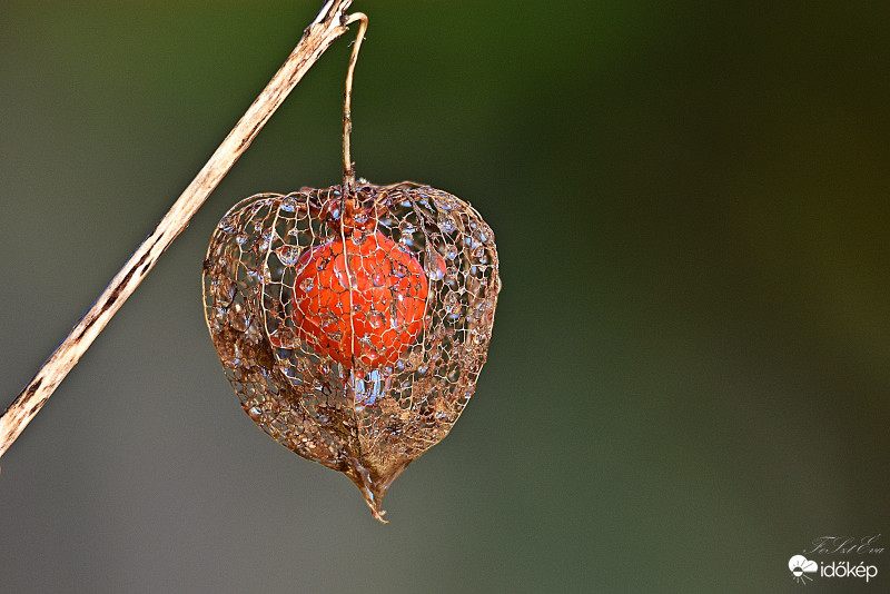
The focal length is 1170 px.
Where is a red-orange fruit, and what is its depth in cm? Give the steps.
Pixel: (359, 300)
Endpoints: (294, 287), (425, 314)
Span in the image = √((425 - 294)² + (314 - 287)²) = 134 px
Real span ≈ 1.7 cm
Distance from the camera = focal length × real span / span in the image = 1170 × 1.7 / 134 = 14.8 cm
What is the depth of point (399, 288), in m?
0.147
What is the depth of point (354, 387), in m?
0.145
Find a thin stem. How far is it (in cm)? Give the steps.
Pixel: (349, 106)
Endpoints: (345, 195), (358, 12)
Span in the image = √((358 - 345)² + (195 - 12)²) = 183 px
Real span ≈ 2.3 cm
Distance from the camera = focal length × real span / span in the image = 1170 × 2.3 / 183 = 14.7 cm
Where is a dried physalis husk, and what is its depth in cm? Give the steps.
Pixel: (354, 319)
Endpoints: (310, 189), (381, 516)
Span in the image = √((381 - 310)² + (516 - 189)²) = 335 px
Real span ≈ 4.3 cm
Distance from the camera = focal length × real span / span in the image = 1170 × 4.3 / 335 = 15.0 cm
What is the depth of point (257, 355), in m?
0.152
